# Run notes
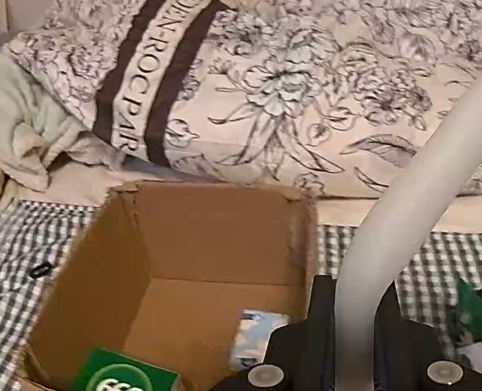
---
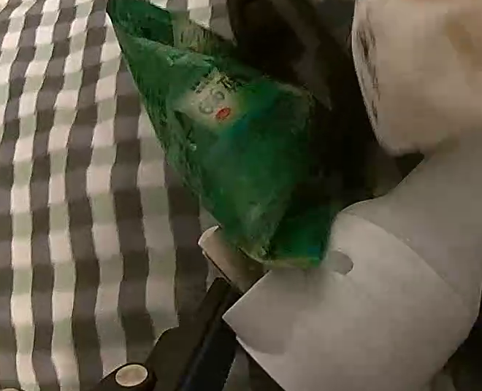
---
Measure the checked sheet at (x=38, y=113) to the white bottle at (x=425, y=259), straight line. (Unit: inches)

~6.0 in

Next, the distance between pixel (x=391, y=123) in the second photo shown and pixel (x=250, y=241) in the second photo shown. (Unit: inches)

~1.3 in

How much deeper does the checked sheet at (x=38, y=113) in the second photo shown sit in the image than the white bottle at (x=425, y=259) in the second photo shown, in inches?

~3.4 in

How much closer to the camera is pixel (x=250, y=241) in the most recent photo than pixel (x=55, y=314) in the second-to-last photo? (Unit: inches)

11.0 in

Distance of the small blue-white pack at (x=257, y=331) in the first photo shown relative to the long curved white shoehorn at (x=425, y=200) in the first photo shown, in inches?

~15.3 in

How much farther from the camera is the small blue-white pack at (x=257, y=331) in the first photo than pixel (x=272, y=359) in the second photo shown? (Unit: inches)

14.8 in

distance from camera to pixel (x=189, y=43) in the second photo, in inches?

~3.9 in

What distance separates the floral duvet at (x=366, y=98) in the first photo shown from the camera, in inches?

~25.2 in

